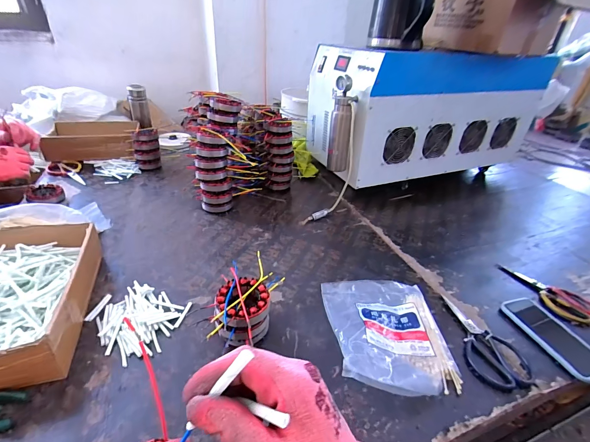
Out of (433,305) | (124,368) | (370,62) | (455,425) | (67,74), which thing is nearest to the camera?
(455,425)

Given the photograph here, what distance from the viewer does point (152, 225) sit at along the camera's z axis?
805 millimetres

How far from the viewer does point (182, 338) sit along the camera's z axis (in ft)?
1.73

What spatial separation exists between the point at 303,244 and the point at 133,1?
1.68 metres

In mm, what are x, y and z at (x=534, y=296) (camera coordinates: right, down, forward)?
(518, 163, 657)

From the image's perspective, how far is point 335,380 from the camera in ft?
1.54

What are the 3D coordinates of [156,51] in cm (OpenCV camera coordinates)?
(-79.9, -97.5, 174.9)

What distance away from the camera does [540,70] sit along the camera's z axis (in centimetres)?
100.4

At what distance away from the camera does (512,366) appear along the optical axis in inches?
19.94

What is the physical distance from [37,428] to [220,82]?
1.46m

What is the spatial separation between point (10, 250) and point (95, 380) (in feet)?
1.16

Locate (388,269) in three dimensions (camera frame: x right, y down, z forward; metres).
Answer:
(0.219, 0.112, 0.710)

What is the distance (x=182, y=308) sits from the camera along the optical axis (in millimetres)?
574

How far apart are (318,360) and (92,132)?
55.63 inches

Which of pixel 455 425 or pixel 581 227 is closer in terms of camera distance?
pixel 455 425

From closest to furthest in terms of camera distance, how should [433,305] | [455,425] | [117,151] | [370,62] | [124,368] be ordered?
[455,425] < [124,368] < [433,305] < [370,62] < [117,151]

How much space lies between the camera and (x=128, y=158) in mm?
1115

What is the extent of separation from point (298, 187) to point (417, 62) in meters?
0.52

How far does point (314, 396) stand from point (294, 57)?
5.464 feet

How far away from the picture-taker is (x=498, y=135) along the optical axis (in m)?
1.10

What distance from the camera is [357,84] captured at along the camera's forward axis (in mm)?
858
